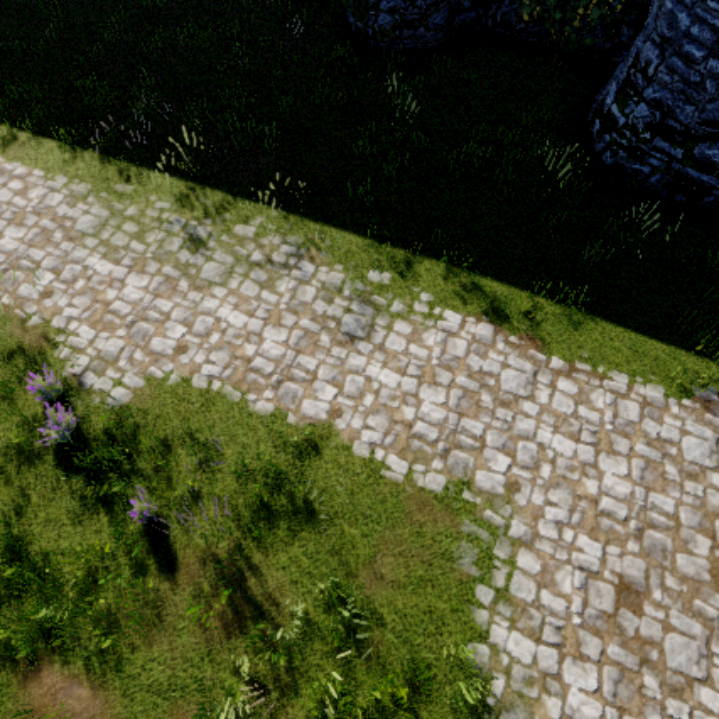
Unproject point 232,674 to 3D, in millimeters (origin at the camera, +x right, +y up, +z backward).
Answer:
(-1553, -3742, -6894)

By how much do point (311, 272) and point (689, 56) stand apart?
7.65m

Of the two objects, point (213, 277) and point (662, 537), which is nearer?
point (662, 537)

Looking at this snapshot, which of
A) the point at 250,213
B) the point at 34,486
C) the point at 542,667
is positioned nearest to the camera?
the point at 542,667

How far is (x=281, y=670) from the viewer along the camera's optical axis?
22.8 ft

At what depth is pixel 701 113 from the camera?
9.74 meters

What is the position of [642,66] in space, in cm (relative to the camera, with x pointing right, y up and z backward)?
(552, 576, -1023)

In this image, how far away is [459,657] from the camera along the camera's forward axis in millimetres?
7105

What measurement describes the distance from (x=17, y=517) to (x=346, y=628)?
471 cm

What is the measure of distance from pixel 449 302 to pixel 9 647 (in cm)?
786

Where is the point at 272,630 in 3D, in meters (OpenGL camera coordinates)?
(-1.10, -3.34, -7.12)

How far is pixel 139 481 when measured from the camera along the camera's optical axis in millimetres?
7826

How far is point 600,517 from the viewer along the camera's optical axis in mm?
7943

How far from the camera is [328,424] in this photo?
8356 millimetres

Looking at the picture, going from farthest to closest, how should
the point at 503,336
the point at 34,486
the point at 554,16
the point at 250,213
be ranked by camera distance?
the point at 554,16 → the point at 250,213 → the point at 503,336 → the point at 34,486

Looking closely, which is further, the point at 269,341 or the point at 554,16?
the point at 554,16

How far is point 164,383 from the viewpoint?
8543mm

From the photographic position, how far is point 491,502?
26.1 feet

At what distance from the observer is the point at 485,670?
23.1ft

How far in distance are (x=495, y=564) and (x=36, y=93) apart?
13412 millimetres

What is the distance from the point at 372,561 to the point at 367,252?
525 centimetres

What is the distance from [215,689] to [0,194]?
9628 mm

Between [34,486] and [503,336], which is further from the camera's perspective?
[503,336]
